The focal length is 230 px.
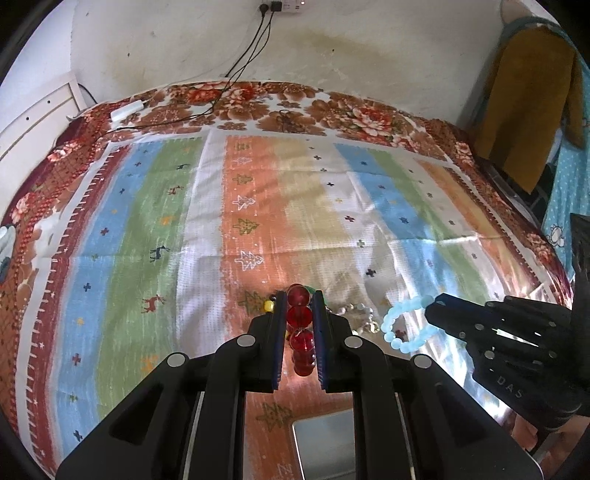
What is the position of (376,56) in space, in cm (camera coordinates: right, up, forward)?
(34.0, 82.2, 69.8)

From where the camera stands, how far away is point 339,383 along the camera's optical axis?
6.5 centimetres

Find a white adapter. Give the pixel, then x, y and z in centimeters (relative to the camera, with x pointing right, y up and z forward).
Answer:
(127, 110), at (-66.0, 51.5, 56.9)

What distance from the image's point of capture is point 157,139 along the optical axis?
511 millimetres

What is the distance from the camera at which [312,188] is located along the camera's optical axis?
469mm

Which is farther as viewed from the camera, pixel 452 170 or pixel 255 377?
pixel 452 170

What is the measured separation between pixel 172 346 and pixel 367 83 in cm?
113.3

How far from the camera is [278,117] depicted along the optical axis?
0.687 metres

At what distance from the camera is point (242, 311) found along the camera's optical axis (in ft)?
0.914

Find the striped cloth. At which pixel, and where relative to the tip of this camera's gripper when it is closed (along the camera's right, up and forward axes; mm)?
[184,221], offset (-196, 73, 223)

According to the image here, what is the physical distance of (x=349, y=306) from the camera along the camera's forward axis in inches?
12.22

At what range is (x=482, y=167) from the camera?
80.8 cm

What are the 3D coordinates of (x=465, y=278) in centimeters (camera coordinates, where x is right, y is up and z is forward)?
(35.5, -7.4, 38.5)

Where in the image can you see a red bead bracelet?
[301, 333]

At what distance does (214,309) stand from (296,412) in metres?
0.164

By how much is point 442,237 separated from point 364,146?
404 mm

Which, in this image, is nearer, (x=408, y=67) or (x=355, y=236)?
(x=355, y=236)

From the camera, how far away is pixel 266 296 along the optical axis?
30.2cm

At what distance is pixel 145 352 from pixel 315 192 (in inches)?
16.23

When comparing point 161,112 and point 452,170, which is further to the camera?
point 452,170
